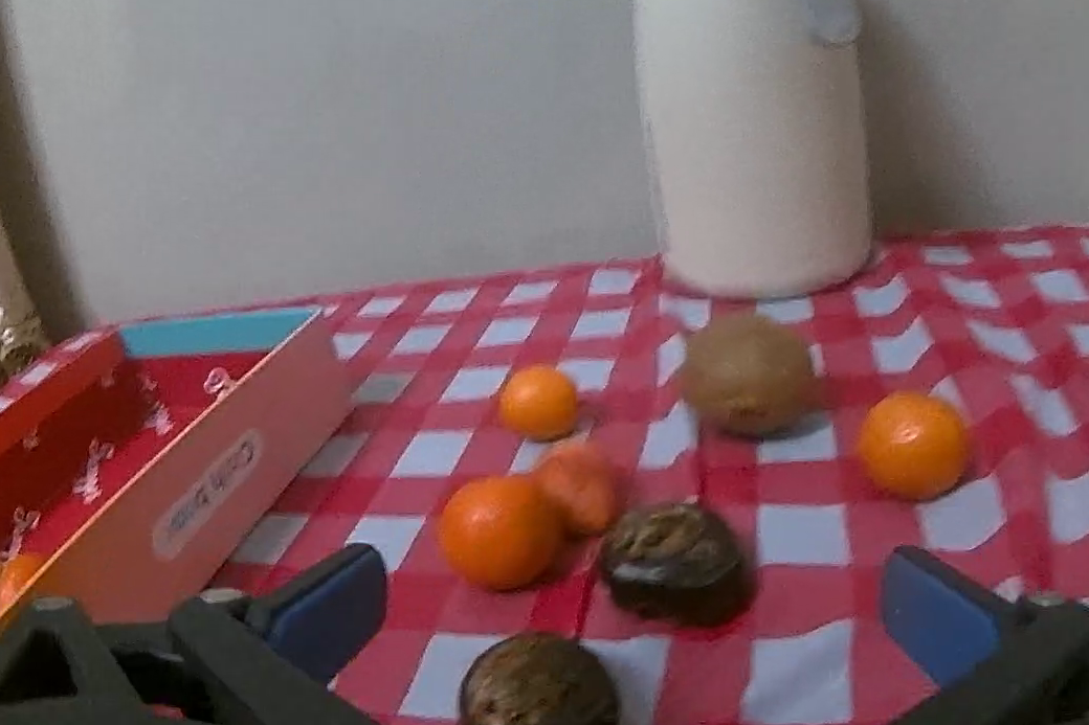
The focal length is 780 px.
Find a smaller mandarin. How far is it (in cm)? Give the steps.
Location: (536, 401)
Endpoints: (497, 403), (578, 403)
Span in the image = 578 - 497 = 81 px
True span ~ 3.4 cm
Depth = focal length * true span / span in the image = 780 * 3.4 / 81 = 32.7 cm
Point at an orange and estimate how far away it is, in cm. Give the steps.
Location: (914, 439)
Endpoints: (897, 495), (930, 395)
Span in the image = sqrt((930 - 897)**2 + (495 - 395)**2) = 105 px
True span ~ 3.5 cm
Depth = focal length * true span / span in the image = 780 * 3.5 / 105 = 26.0 cm
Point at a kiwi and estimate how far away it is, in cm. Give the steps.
Location: (746, 378)
Endpoints: (683, 397), (809, 355)
Span in the image = sqrt((809 - 683)**2 + (397 - 355)**2) = 133 px
True span ~ 5.1 cm
Depth = focal length * true span / span in the image = 780 * 5.1 / 133 = 29.9 cm
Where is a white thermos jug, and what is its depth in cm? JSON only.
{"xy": [746, 14], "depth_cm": 35.1}
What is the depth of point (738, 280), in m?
0.414
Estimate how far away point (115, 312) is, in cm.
65.2
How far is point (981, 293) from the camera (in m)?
0.387
